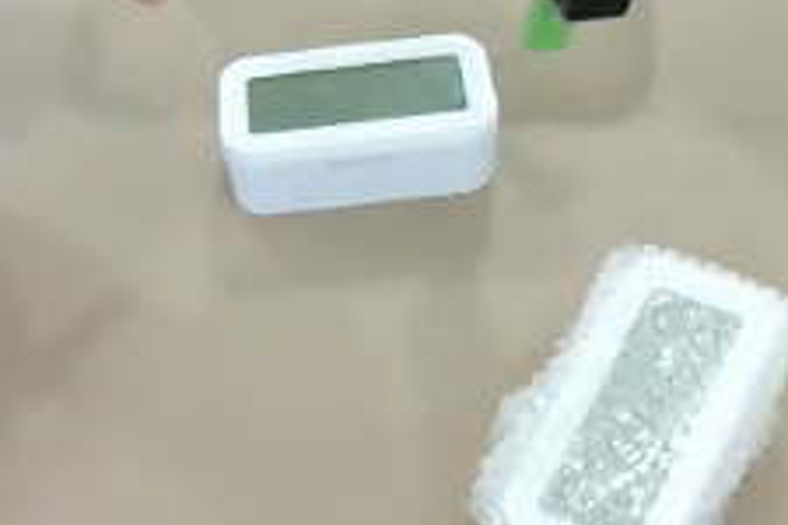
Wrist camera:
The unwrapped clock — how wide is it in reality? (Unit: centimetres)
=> The true width of the unwrapped clock is 8.1 cm.
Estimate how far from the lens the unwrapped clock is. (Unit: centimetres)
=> Along the camera's viewing axis, the unwrapped clock is 60.9 cm out.
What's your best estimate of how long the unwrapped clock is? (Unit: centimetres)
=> At its longest, the unwrapped clock measures roughly 13.7 cm.
